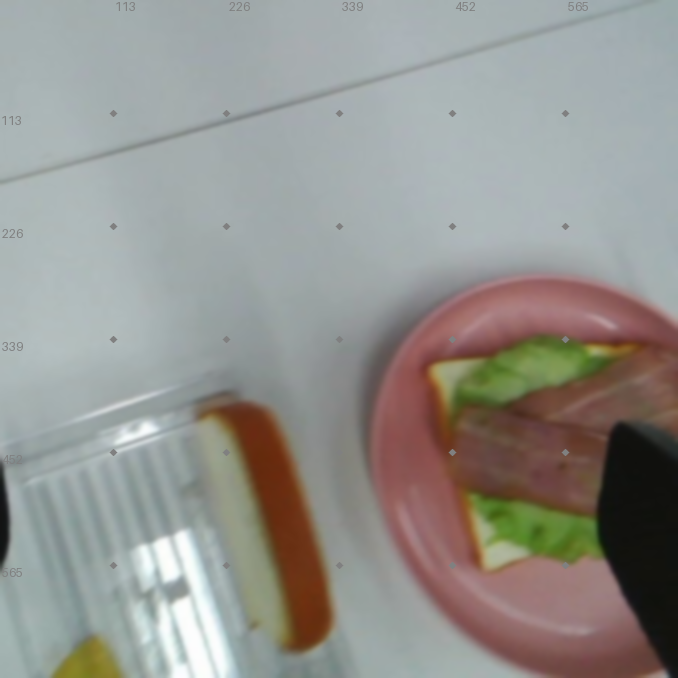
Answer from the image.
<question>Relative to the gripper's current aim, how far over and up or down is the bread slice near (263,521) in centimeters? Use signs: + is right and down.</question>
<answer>(-1.3, 10.3)</answer>
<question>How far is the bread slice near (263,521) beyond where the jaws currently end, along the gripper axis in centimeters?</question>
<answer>11.9</answer>
